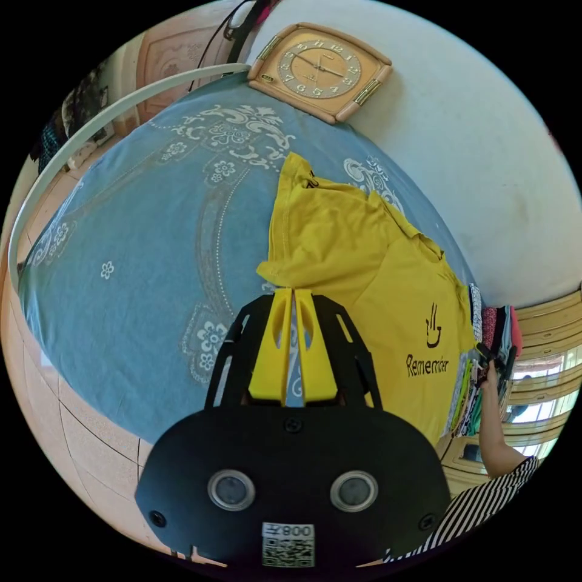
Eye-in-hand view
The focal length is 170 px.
Q: Which is the closer of the two, pixel (172, 243) or pixel (242, 183)?
A: Pixel (172, 243)
Q: I'd like to know which is nearer the camera: pixel (200, 348) or pixel (427, 237).
A: Pixel (200, 348)
Q: I want to know how far pixel (203, 388) is from the camera. Measure in m.
A: 0.227m
